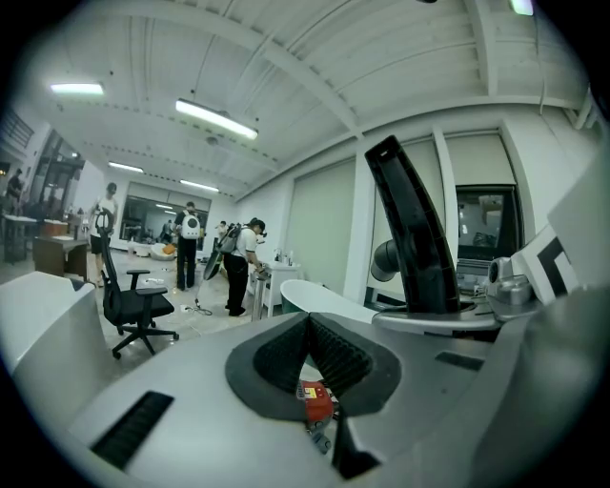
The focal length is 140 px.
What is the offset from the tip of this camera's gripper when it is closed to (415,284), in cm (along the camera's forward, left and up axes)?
(0.8, -9.6, 1.2)

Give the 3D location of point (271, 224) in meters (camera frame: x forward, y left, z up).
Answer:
(3.185, 0.819, 0.388)

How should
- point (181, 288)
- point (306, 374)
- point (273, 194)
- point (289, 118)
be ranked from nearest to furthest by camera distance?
point (306, 374)
point (289, 118)
point (181, 288)
point (273, 194)

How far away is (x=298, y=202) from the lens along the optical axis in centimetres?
285.4

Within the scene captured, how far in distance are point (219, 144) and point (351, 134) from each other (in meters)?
2.29

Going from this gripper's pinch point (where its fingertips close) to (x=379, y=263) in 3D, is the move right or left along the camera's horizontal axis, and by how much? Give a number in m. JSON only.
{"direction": "right", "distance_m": 0.081}

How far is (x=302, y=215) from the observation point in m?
2.70

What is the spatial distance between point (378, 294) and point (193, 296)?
9.899 feet

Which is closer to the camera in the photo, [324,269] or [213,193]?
[324,269]

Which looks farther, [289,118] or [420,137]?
[289,118]

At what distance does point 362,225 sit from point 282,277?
1323 mm

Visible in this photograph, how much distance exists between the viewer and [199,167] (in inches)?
127.74

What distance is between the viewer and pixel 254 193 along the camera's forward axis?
4.29 m

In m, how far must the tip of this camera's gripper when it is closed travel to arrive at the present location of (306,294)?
1.70

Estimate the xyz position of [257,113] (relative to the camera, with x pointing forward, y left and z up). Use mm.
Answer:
(1632, 724, 1869)

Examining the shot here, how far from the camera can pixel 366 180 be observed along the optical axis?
1647 millimetres

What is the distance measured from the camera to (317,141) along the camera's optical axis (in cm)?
215.9

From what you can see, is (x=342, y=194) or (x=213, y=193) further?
(x=213, y=193)

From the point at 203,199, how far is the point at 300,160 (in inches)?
161.82

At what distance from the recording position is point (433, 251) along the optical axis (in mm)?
108

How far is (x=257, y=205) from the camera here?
3894 millimetres

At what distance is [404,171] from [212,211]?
578.5 centimetres

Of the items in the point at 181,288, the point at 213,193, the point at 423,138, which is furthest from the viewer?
the point at 213,193

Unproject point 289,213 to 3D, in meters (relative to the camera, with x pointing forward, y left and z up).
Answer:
(2.988, 0.382, 0.583)

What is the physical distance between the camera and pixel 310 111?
61.63 inches

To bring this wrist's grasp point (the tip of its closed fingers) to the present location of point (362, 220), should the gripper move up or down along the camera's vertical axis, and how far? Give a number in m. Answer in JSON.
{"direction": "up", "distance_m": 0.301}

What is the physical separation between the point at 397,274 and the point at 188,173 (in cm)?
551.2
